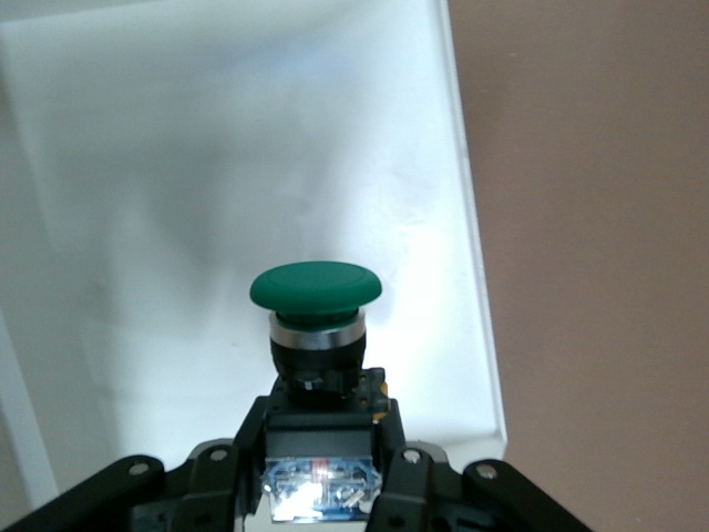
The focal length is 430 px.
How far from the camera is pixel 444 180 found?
0.236 m

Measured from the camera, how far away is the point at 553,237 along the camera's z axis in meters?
0.275

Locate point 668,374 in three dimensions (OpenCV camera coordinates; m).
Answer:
(0.219, 0.075, 0.299)

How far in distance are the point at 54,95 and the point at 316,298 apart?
0.188 metres

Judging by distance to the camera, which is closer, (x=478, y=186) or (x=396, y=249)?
(x=396, y=249)

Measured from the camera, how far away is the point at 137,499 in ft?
0.333

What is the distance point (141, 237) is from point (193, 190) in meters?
0.037

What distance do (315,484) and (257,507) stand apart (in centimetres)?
2.2

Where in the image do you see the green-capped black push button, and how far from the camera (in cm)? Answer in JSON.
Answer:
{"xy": [315, 292], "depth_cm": 12.9}

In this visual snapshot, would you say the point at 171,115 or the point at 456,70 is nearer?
the point at 171,115

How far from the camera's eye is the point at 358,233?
0.234 meters

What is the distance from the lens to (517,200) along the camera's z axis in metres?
0.271

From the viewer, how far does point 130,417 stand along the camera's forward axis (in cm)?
23.4

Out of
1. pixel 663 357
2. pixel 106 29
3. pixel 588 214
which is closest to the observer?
pixel 106 29

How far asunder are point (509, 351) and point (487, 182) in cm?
11.2

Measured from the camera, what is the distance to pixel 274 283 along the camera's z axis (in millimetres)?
135

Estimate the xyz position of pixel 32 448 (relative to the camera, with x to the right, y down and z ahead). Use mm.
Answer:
(-177, 99, 232)

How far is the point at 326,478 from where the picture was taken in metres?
0.124
